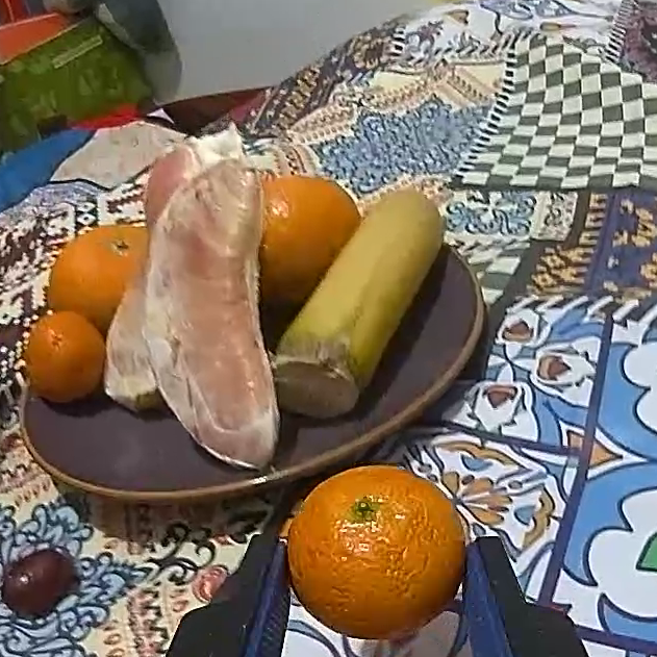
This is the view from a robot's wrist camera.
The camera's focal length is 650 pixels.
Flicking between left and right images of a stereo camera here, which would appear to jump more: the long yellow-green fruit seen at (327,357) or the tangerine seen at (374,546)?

the tangerine

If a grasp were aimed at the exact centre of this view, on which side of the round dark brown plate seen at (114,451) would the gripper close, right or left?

right

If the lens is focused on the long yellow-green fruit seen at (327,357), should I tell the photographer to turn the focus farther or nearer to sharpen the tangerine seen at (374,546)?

nearer

